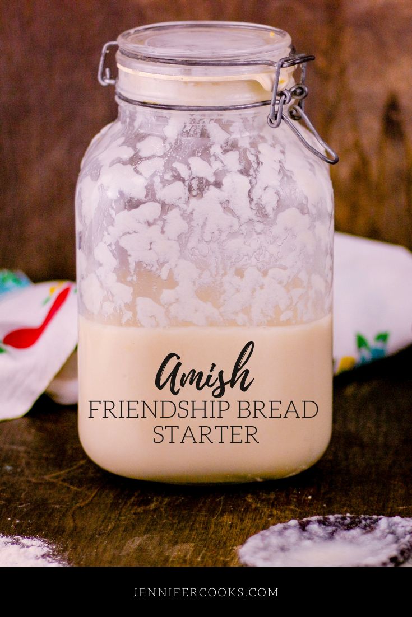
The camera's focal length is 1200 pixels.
Tell me if the clear glass jar near column 202, row 266 would slide into a 0.3 meters opening without touching the sides.
Answer: yes
Roughly how long would you say the metal clasp near column 276, row 94 is? [m] No need to be exact.
Answer: 0.14
The glass lid near column 205, row 41 — how long is it? [m] No need to be exact.
Answer: 0.10
Say which is physically larger, the creamy batter or the jar lid near column 194, row 58.
Answer: creamy batter
